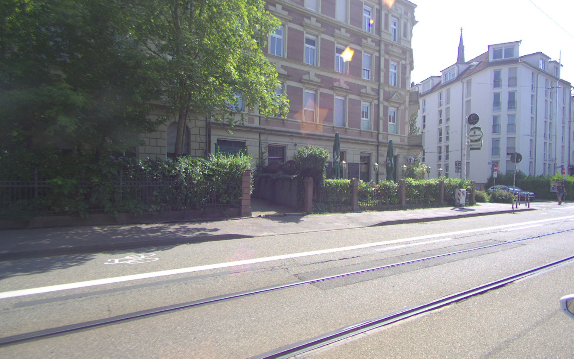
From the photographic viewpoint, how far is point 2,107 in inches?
291

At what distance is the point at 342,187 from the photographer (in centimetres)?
1364

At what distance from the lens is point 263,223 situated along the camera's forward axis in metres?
9.64

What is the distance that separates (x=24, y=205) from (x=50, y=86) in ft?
10.3

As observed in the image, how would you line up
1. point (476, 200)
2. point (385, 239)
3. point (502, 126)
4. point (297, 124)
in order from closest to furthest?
point (385, 239)
point (297, 124)
point (476, 200)
point (502, 126)

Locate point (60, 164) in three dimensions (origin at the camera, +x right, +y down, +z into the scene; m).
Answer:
(-6.36, -0.47, 8.18)

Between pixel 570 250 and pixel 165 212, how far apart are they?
10796 mm

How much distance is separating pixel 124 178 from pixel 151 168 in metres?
0.81

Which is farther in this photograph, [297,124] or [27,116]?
[297,124]

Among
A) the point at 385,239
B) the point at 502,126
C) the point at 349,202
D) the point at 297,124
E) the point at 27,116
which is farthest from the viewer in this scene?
the point at 502,126

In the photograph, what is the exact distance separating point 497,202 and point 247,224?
17.8m

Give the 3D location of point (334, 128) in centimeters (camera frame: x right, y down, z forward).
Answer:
(321, -364, 2085)

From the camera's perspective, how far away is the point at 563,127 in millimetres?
43504

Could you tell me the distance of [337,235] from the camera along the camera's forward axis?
8095 millimetres

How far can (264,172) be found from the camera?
1583 centimetres

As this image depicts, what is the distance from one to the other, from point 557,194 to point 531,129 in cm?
1767

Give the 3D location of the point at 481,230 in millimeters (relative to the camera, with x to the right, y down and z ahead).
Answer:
(5964, 1448, 9131)

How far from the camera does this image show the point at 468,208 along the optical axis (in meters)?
15.5

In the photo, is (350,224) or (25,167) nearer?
(25,167)

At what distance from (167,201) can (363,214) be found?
749cm

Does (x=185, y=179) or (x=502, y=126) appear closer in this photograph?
(x=185, y=179)

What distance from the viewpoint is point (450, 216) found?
1340 centimetres

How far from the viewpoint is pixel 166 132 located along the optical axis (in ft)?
50.1
